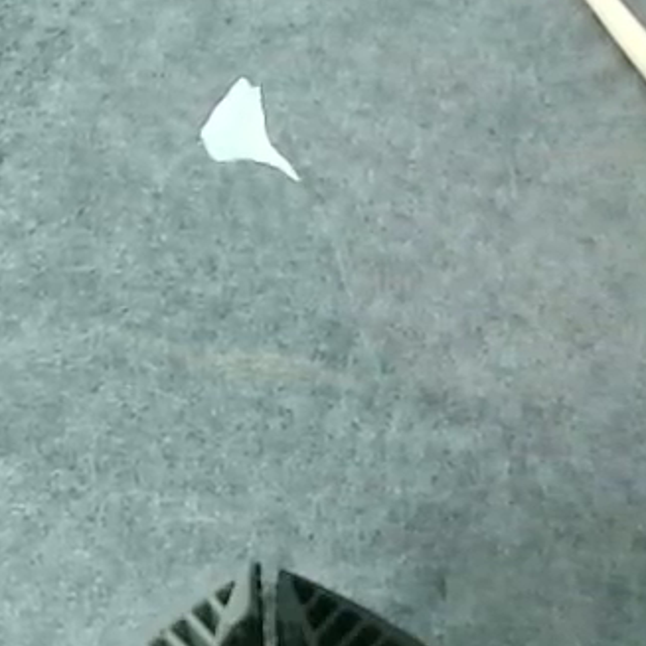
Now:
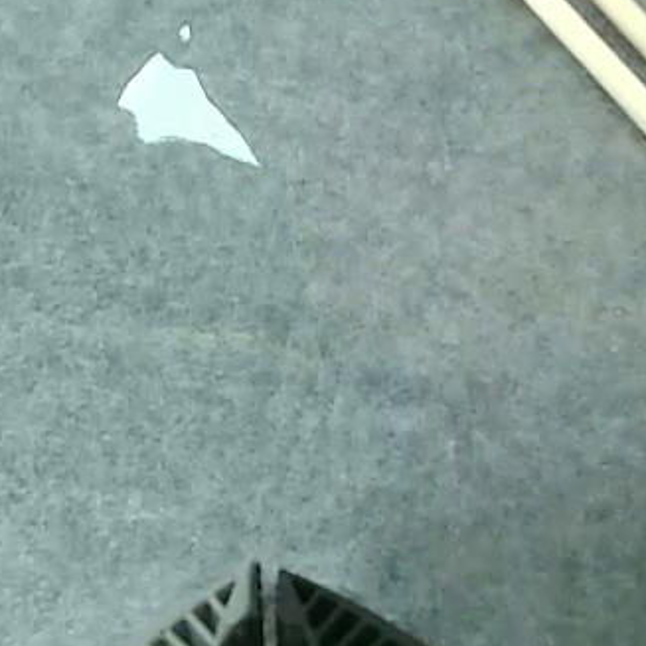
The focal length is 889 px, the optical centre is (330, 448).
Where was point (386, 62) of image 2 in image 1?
[457, 90]
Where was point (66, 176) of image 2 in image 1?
[140, 185]
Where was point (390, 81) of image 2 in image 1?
[461, 109]
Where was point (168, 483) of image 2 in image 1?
[225, 487]
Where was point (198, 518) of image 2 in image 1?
[253, 523]
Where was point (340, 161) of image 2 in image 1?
[409, 183]
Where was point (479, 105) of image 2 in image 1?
[547, 137]
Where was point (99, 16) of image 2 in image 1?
[181, 32]
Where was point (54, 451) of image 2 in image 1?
[115, 450]
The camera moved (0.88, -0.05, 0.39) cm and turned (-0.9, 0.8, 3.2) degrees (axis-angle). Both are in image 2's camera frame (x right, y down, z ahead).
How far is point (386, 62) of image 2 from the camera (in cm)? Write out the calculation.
Match in image 1: (457, 90)
Lens distortion: small
With the camera's turn undone = (457, 90) rotated by (0.9, -0.8, -3.2) degrees = (425, 68)
Parallax in x = 425 − 386 = 39 px
Pixels from centre = 425 − 330 = 95 px
Depth = (focal length × move right − pixels from centre × move ahead) / parallax = (889 × 0.88 − 95 × 0.39) / 39 = (782.32 − 37.05) / 39 = 745.27 / 39 = 19.1 cm
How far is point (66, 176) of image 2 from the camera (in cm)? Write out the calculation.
Match in image 1: (140, 185)
Lens distortion: small
With the camera's turn undone = (140, 185) rotated by (0.9, -0.8, -3.2) degrees = (111, 180)
Parallax in x = 111 − 66 = 45 px
Pixels from centre = 111 − 330 = -219 px
Depth = (focal length × move right − pixels from centre × move ahead) / parallax = (889 × 0.88 − (-219) × 0.39) / 45 = (782.32 − (-85.41)) / 45 = 867.73 / 45 = 19.3 cm
